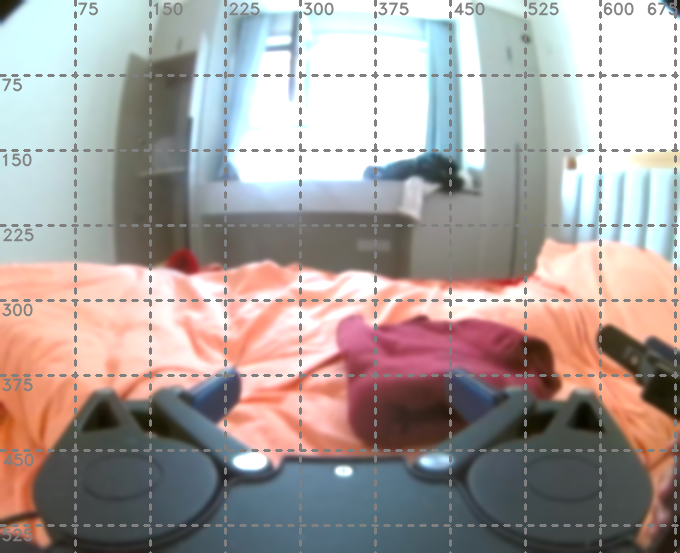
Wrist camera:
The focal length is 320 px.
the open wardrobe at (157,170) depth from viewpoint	1.89 m.
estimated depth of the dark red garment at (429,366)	0.27 m.
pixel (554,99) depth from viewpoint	1.56 m.
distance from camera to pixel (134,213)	1.83 m.
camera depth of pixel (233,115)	2.05 m.
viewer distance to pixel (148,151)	1.85 m.
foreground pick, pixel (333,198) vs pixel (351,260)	Pixel (333,198).
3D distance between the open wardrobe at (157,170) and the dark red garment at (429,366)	2.35 m.
